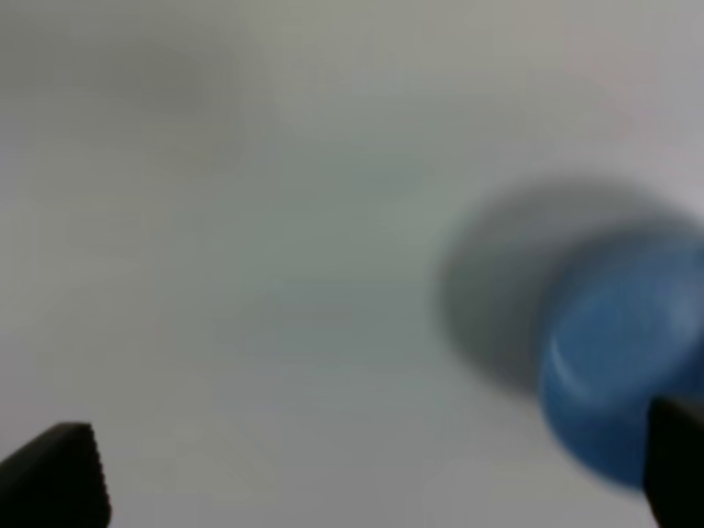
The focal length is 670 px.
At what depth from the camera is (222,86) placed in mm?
296

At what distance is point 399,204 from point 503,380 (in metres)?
0.099

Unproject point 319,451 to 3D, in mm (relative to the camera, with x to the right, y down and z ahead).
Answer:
(-20, 95, 344)

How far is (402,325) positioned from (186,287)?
0.106 meters

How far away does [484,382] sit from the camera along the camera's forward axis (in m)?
0.323

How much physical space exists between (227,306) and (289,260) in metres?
0.040

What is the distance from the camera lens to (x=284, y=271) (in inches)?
12.51

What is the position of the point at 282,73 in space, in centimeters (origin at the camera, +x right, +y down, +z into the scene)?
(-3.3, -8.5, 29.2)

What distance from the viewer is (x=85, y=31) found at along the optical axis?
296 millimetres

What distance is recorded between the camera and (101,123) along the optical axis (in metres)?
0.307

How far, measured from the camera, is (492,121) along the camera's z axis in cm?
28.9

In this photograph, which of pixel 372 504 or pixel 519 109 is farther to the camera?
pixel 372 504

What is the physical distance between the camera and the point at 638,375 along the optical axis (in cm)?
30.7

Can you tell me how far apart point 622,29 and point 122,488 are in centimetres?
33.1

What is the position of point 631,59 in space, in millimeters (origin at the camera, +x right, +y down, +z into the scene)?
(112, -85, 276)

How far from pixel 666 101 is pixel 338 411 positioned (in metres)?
0.205

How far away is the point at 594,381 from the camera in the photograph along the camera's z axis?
0.310 metres

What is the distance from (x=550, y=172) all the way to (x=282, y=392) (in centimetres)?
16.7

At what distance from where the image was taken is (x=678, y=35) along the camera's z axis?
27.2 cm

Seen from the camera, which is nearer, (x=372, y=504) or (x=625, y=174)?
(x=625, y=174)
